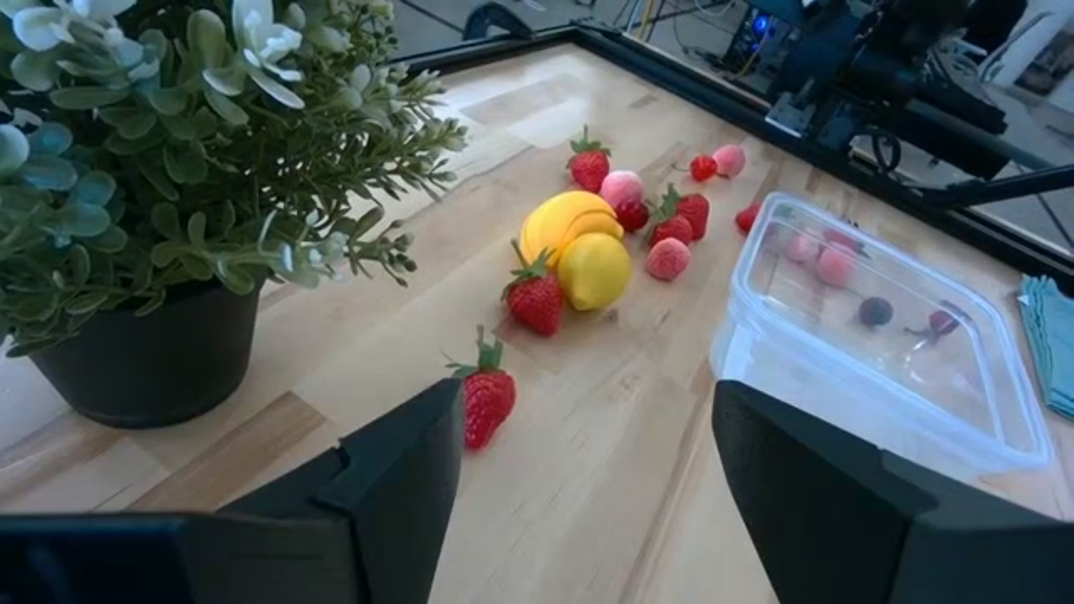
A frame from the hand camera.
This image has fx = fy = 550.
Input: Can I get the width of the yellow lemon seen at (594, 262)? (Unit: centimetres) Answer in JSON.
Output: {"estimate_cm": 4.2}
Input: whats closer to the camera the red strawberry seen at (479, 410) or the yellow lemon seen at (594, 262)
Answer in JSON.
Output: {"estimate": "red strawberry"}
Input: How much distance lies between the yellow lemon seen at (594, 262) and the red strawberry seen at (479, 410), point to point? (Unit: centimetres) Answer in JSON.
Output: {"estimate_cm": 12.3}
